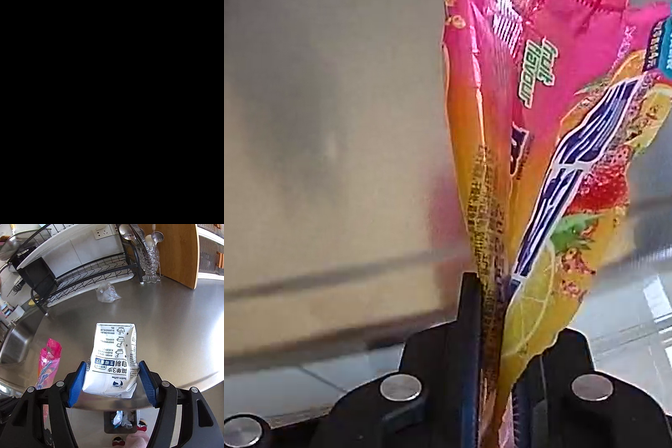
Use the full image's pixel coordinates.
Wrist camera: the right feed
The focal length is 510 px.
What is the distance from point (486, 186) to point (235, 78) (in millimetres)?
138

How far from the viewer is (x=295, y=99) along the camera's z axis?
7.46 inches

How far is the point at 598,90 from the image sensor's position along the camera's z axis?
0.327 feet

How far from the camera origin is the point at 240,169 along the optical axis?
17.7 centimetres

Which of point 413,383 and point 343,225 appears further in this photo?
point 343,225

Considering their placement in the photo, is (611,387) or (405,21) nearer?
(611,387)

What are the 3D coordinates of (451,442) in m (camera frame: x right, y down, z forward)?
(0.000, 0.033, 0.073)

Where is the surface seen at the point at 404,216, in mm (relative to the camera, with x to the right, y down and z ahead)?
(-15, -2, 175)

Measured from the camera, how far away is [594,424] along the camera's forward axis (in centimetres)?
7.4

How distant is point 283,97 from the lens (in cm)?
18.9

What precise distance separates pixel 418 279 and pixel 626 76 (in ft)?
0.315

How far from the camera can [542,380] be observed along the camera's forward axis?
0.085 m

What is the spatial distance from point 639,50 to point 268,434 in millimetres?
101

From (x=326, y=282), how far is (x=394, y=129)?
62 mm

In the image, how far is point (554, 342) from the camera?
9.3 cm

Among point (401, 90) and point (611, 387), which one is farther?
point (401, 90)

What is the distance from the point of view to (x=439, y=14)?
0.211 m

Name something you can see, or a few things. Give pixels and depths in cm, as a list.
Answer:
- brushed steel worktop (263, 88): 19.0 cm
